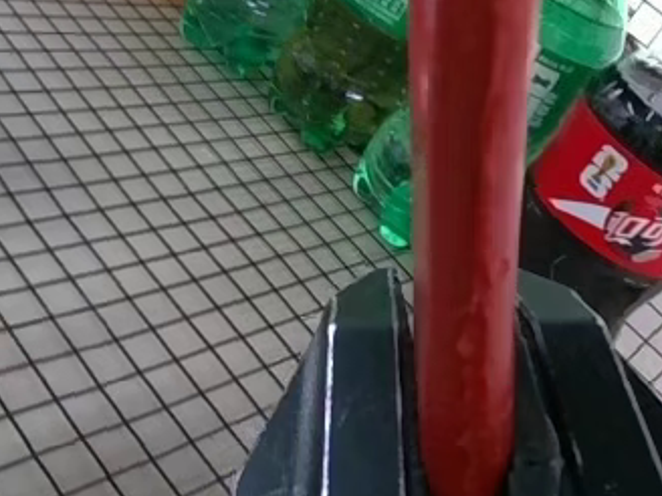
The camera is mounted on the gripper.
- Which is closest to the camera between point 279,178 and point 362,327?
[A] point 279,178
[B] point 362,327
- [B] point 362,327
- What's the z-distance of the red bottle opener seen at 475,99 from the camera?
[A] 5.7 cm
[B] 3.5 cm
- [A] 5.7 cm
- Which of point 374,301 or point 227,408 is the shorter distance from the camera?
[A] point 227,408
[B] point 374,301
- [B] point 374,301
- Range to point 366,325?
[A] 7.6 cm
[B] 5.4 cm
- [A] 7.6 cm
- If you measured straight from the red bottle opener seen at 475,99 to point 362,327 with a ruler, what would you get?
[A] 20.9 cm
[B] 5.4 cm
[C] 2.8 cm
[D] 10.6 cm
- [C] 2.8 cm
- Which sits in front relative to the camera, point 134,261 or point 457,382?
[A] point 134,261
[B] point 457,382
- [B] point 457,382
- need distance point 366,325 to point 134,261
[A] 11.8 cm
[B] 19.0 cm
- [B] 19.0 cm
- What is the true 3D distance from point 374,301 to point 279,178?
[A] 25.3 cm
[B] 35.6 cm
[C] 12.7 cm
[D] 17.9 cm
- [A] 25.3 cm
